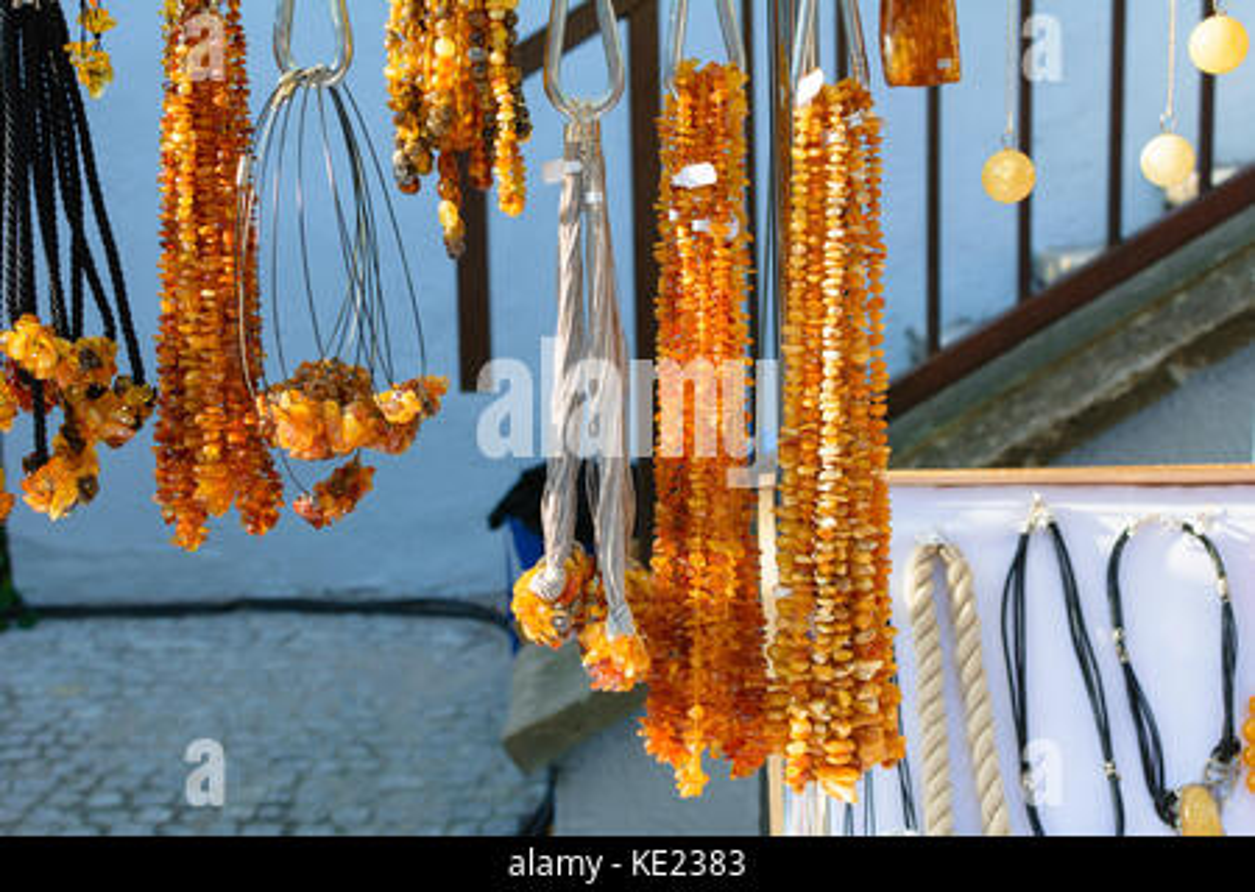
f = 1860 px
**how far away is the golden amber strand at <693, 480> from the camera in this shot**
86.4 cm.

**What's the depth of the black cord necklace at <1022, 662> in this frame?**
106.5 cm.

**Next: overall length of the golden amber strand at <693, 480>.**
33.5 cm.

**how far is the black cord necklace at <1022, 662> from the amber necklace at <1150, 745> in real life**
8.5 cm.

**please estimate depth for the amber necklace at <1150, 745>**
105.4 cm.

